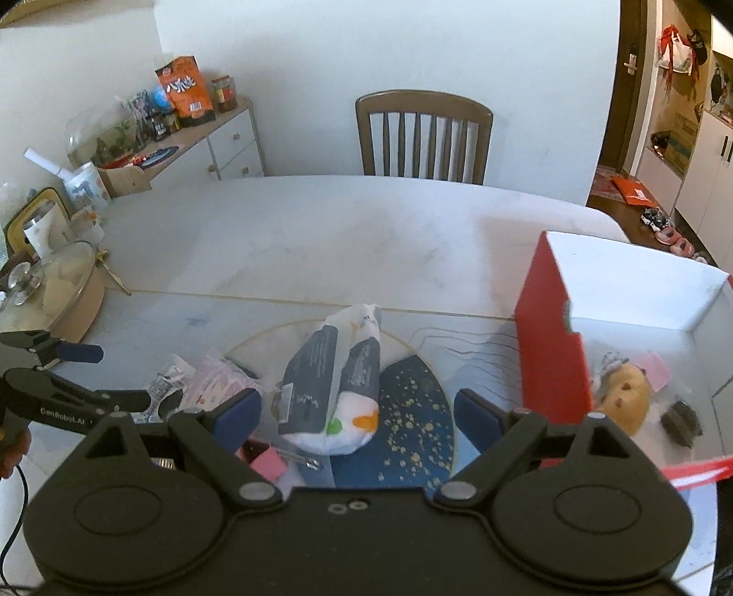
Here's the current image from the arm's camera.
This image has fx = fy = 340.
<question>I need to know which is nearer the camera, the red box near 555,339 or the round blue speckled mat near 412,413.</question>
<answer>The red box</answer>
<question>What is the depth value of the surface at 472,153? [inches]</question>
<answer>37.4 in</answer>
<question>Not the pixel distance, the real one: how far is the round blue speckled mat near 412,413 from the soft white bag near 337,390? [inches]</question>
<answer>3.0 in</answer>
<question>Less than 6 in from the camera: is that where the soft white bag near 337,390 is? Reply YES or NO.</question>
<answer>NO</answer>
